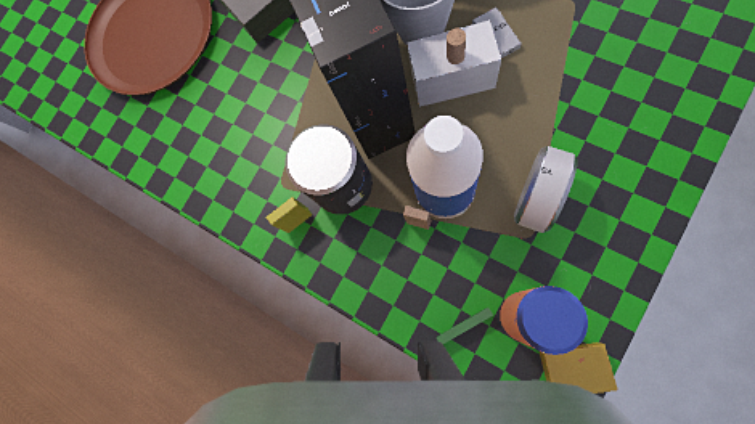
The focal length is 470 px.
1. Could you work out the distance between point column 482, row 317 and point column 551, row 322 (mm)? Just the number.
122
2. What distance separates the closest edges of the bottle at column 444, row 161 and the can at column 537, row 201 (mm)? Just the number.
46
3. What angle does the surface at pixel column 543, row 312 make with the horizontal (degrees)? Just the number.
0
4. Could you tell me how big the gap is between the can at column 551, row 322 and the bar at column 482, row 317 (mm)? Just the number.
8
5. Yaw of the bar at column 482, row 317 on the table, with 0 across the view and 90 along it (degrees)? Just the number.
30
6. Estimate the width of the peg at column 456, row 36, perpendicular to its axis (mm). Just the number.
19
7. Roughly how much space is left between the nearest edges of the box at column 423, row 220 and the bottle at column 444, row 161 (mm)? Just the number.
6
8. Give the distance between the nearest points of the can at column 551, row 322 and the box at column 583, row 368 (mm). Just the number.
9
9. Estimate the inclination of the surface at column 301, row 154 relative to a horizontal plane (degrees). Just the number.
0
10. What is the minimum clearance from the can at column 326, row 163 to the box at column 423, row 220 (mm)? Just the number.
52
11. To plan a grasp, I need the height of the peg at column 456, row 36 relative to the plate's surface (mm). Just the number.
38
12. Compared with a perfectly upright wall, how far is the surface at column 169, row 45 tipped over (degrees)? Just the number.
90
